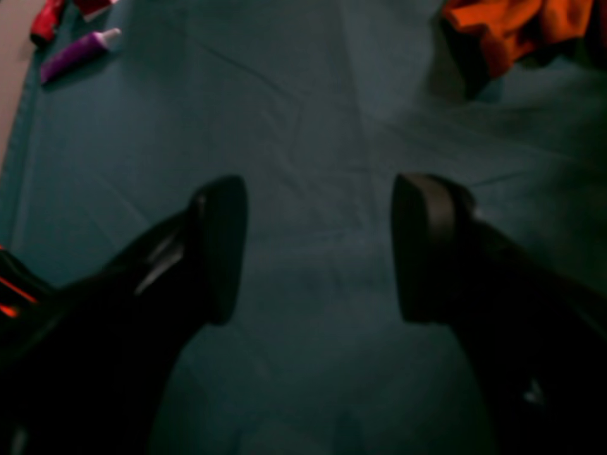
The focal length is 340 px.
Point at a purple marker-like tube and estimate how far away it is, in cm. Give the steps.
Location: (92, 45)
Edges: (40, 72), (120, 31)
Size in pixels = sqrt((120 - 40)^2 + (72 - 31)^2) = 90 px
Physical size: about 8.5 cm
Depth = focal length * physical size / size in pixels = 340 * 8.5 / 90 = 32.1 cm
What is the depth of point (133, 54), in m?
0.310
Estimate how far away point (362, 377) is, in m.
0.186
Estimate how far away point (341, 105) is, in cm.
24.7
